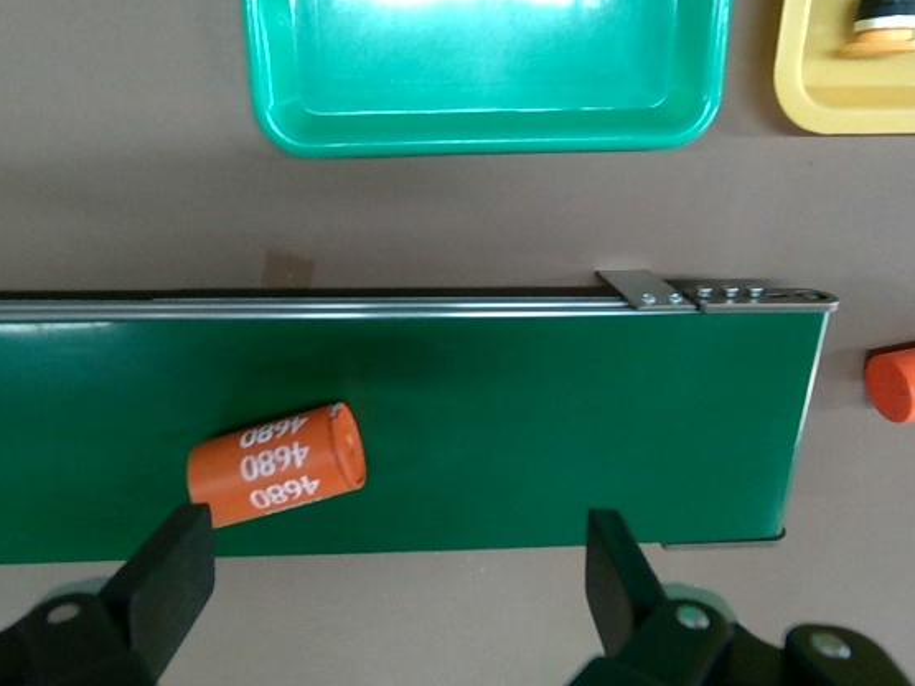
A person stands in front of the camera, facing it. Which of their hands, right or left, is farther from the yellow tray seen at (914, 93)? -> right
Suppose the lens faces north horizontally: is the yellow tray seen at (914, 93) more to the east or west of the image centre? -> east
